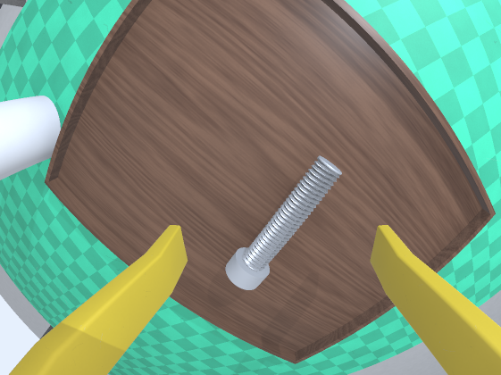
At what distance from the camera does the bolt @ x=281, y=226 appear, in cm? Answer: I'd estimate 13.3 cm.
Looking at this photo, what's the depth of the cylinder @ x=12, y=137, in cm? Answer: About 10.6 cm from the camera.
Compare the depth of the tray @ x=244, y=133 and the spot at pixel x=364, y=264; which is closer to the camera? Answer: The tray @ x=244, y=133, by the look of it.
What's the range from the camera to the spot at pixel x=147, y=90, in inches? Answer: It's about 5.2 in away.
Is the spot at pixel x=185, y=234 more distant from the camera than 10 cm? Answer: yes
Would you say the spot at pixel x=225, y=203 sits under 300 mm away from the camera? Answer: yes
